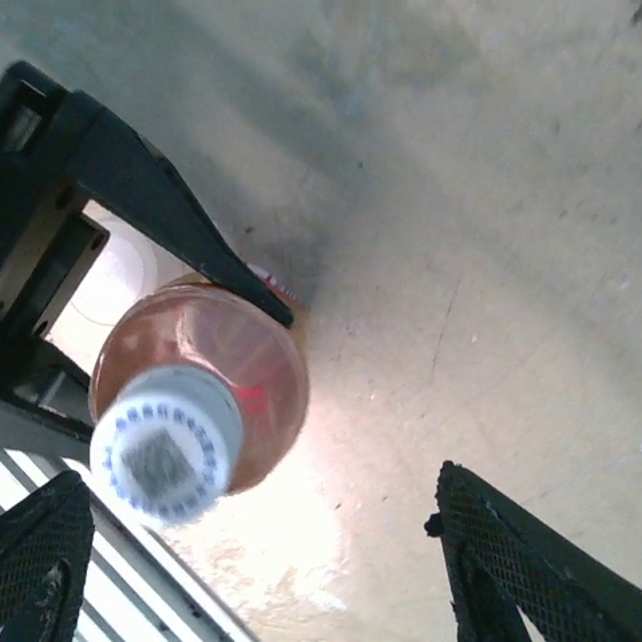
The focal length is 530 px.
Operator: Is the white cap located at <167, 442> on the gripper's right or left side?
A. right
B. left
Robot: B
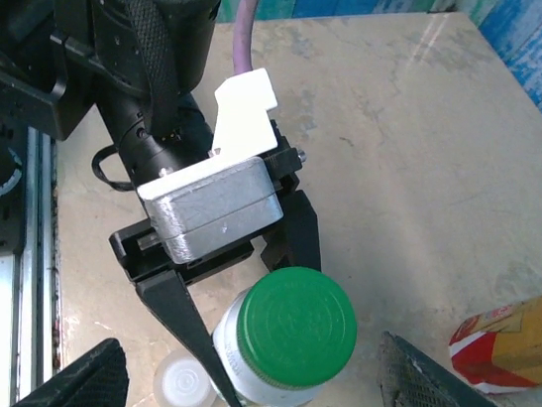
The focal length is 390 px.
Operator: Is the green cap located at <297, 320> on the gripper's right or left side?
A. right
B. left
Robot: A
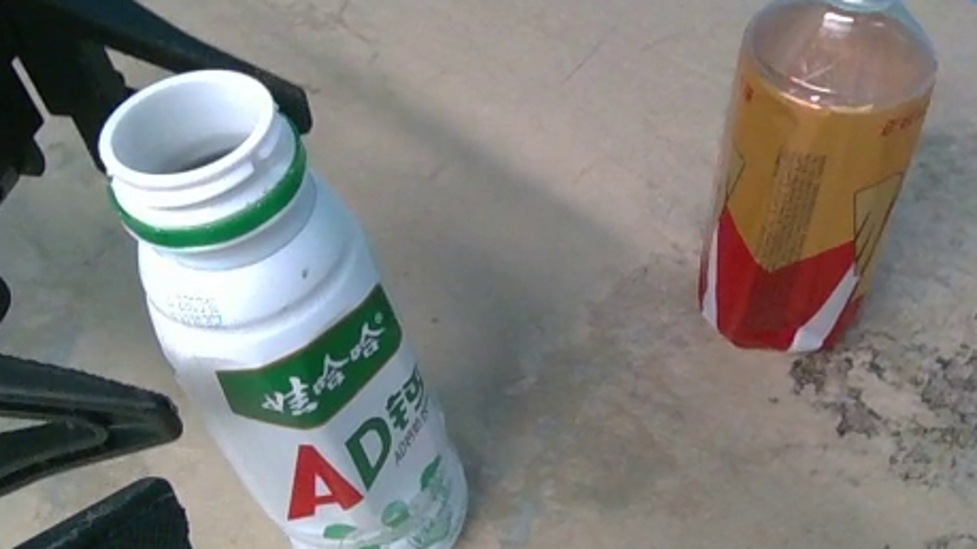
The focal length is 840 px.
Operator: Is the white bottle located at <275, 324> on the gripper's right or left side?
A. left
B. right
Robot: A
